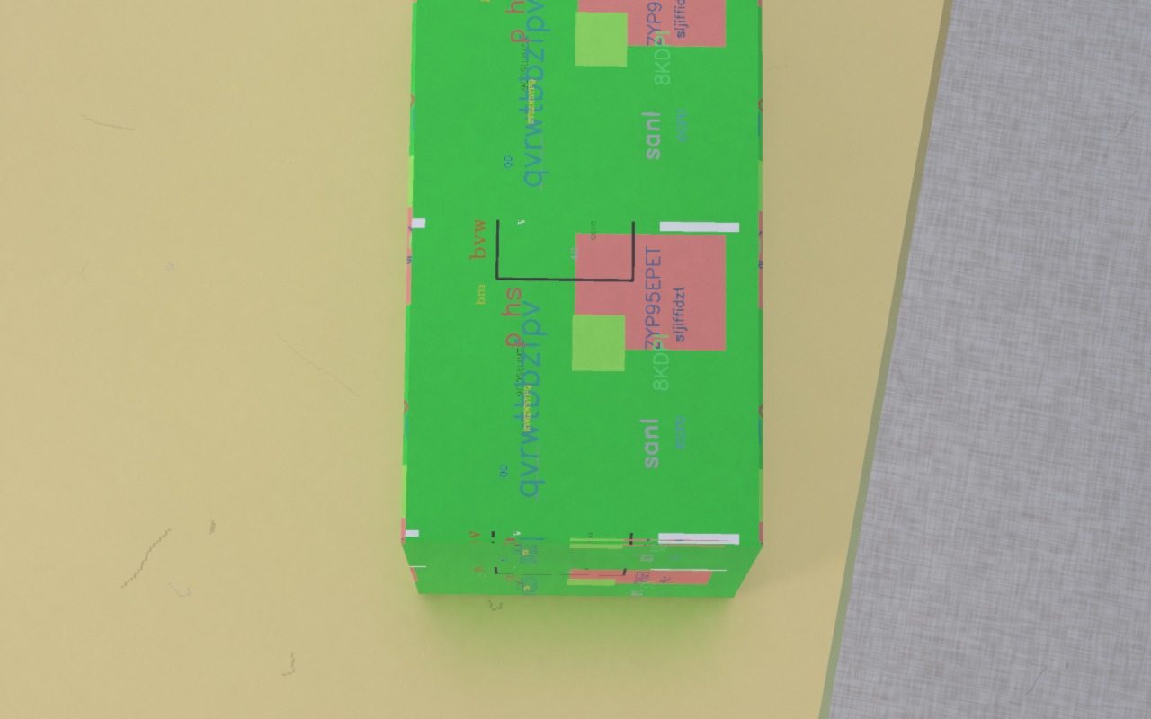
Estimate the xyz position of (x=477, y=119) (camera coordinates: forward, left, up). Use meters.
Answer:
(0.521, 0.017, 0.042)

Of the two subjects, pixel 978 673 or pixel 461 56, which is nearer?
pixel 461 56

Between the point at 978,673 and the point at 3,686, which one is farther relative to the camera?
the point at 978,673

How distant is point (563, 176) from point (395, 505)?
0.323ft

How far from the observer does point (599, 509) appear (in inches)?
20.01

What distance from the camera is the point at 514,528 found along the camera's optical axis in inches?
19.98

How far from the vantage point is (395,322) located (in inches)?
23.46

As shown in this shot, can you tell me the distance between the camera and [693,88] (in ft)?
1.715

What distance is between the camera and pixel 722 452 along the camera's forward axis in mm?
510

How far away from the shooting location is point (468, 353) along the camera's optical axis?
0.513 metres

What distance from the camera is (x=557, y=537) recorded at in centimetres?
50.7

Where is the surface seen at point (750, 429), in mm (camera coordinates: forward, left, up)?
(511, -30, -12)

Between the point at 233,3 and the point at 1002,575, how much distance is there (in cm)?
86.0

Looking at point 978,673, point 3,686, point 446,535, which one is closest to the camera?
point 446,535

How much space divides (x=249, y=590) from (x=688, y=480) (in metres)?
0.116

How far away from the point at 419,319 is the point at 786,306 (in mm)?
109

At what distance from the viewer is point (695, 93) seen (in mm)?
523

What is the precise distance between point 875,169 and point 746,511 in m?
0.119

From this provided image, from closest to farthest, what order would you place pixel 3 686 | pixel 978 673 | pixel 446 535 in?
1. pixel 446 535
2. pixel 3 686
3. pixel 978 673

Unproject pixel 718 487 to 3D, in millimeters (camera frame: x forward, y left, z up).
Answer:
(509, -25, -22)

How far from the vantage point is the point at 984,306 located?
4.692 ft
